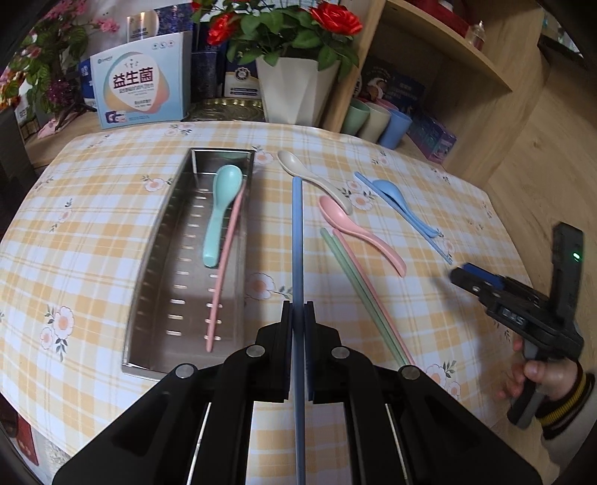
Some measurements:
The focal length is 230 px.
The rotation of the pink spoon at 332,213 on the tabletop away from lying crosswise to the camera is 44 deg.
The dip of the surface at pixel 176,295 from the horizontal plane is 1 deg.
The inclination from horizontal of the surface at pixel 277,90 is 75 deg.
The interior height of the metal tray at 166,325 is 40 mm.
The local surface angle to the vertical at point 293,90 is 11 deg.
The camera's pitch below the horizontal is 51 deg.
